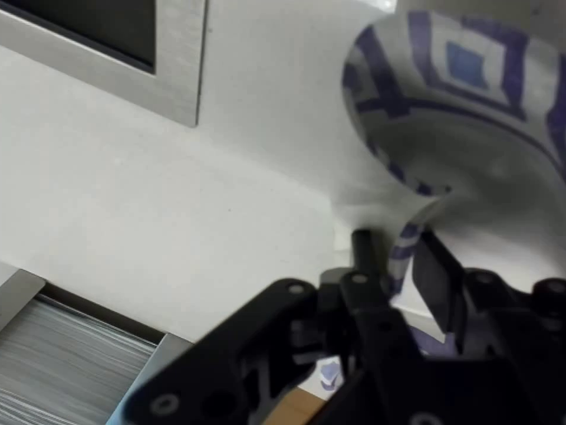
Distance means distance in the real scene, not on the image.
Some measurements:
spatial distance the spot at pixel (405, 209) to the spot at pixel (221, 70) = 8.1 centimeters
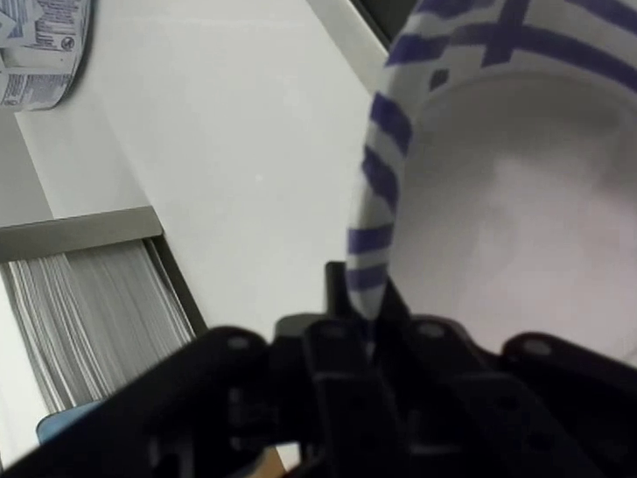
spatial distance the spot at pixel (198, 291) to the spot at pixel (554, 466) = 31.0 centimeters
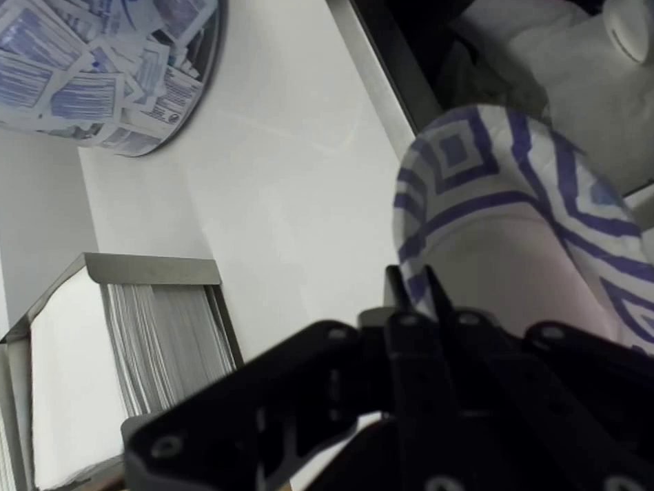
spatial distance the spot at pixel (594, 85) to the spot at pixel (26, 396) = 53.3 centimeters
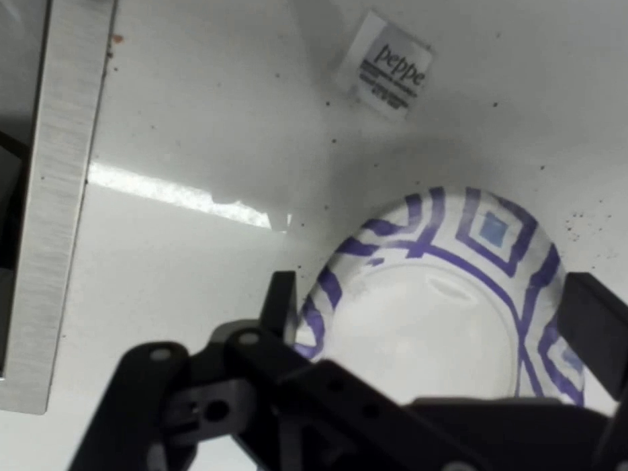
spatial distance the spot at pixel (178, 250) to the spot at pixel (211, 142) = 4.5 centimeters
